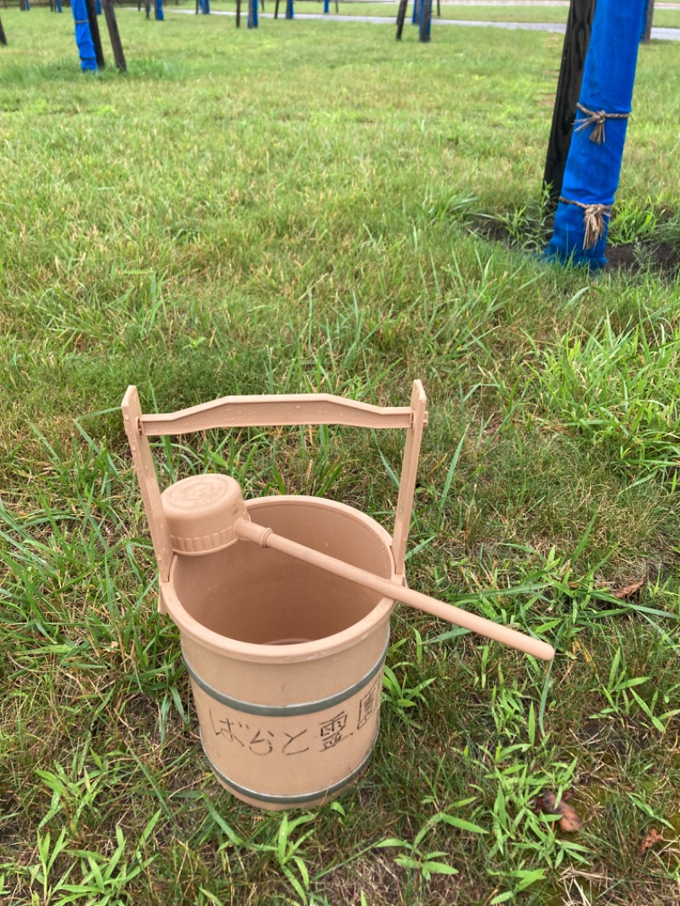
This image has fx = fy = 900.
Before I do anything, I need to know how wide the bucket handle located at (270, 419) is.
about 24.1 cm
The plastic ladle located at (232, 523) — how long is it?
about 38.6 cm
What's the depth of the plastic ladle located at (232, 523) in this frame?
about 83.5 cm
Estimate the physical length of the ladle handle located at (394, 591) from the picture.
about 30.0 cm
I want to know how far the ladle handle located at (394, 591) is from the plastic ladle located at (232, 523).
about 16.5 cm
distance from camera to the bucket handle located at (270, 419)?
about 75.2 cm
